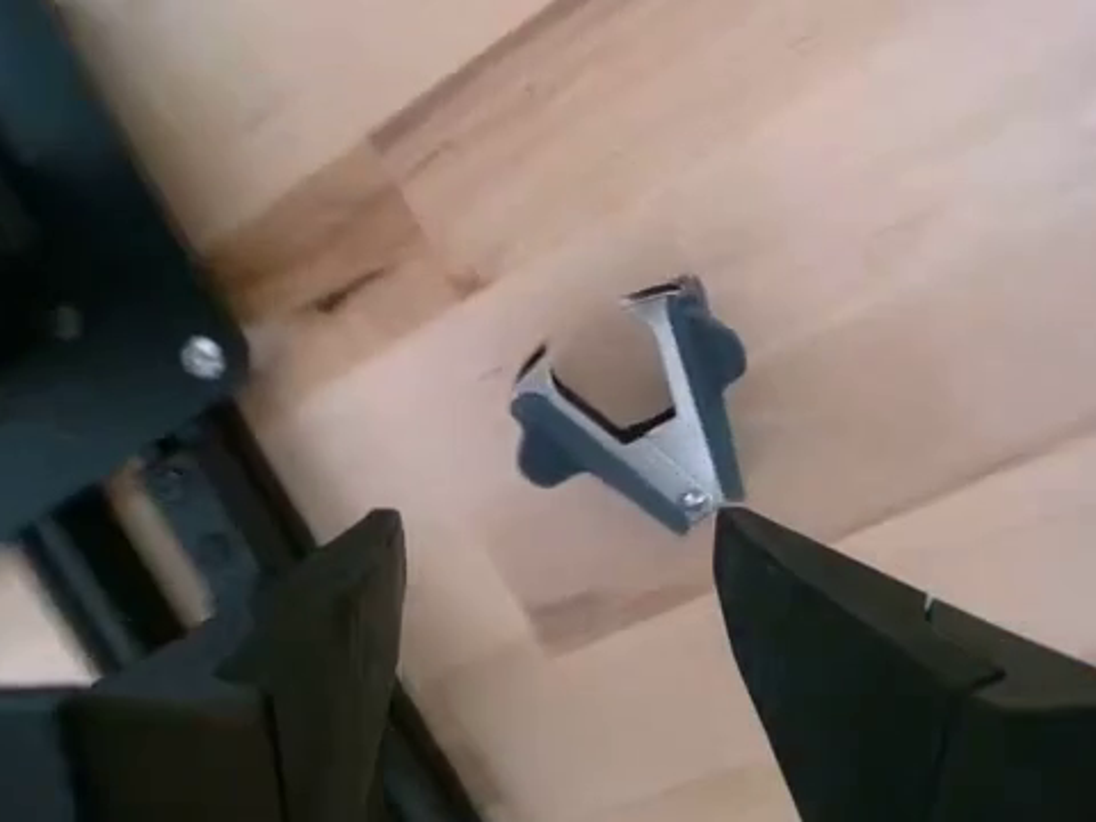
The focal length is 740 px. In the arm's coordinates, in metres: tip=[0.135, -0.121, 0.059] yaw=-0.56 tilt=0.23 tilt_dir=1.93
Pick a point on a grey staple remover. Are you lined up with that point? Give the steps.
Grey staple remover: pixel (692, 423)
Spot straight below the gripper: (592, 456)
Error right in the image ≈ 0.021 m
Error up in the image ≈ 0.007 m
Image right, in the arm's axes = (cos(yaw), sin(yaw)) = (cos(-0.56), sin(-0.56)) = (0.847, -0.531)
Image up, in the arm's axes = (-sin(yaw), cos(yaw)) = (0.531, 0.847)
Move = error right × image right + error up × image up = 0.021 × (0.847, -0.531) + 0.007 × (0.531, 0.847) = (0.022, -0.005) m
New position = tip + move = (0.135, -0.121) + (0.022, -0.005) = (0.157, -0.126) m
Distance to move = √(0.022² + (-0.005)²) = 0.023 m
Lined up (within 0.02 m)? 0.023 ≥ 0.02, so no
